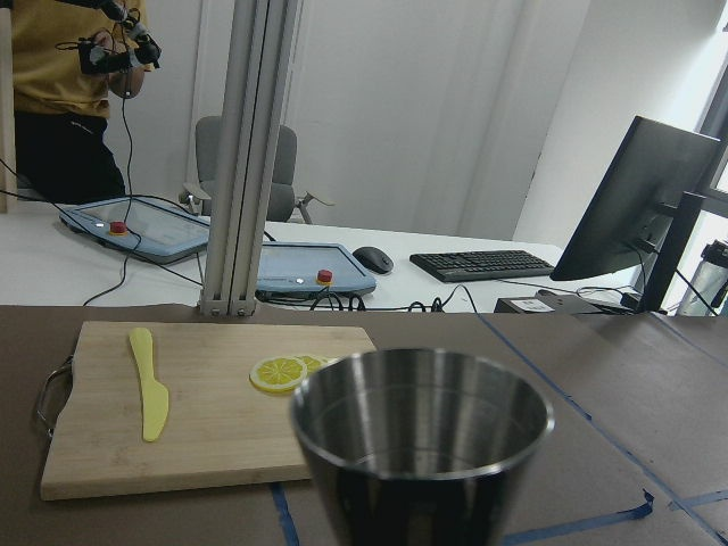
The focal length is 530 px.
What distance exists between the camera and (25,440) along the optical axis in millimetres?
426

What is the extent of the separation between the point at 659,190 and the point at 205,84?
191.8 centimetres

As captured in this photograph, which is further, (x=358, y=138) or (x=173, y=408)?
(x=358, y=138)

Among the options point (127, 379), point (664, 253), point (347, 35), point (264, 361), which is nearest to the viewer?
point (127, 379)

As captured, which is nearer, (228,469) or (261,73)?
(228,469)

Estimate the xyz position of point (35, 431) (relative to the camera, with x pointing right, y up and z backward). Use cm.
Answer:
(-27.3, -13.0, -43.8)

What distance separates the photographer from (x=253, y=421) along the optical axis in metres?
0.481

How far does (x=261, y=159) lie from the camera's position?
0.604 m

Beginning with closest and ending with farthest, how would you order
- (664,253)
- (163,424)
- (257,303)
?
1. (163,424)
2. (257,303)
3. (664,253)

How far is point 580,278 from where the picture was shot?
3.426 feet

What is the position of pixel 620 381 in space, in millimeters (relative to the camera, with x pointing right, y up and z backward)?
(360, -149, -744)

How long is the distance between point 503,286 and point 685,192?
43.7 cm

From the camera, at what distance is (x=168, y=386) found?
1.642ft

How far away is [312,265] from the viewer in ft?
3.580

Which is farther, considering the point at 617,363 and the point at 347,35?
the point at 347,35

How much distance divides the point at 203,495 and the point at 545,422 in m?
0.337

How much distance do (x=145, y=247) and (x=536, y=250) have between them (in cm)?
115.6

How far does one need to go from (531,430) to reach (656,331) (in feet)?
3.024

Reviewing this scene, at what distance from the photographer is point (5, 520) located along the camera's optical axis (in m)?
0.359

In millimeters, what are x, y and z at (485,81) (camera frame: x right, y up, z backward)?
(610, 986, -2679)

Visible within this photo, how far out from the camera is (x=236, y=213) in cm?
61.8

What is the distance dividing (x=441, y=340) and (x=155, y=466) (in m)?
0.436

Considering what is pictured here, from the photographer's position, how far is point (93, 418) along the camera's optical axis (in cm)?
44.1
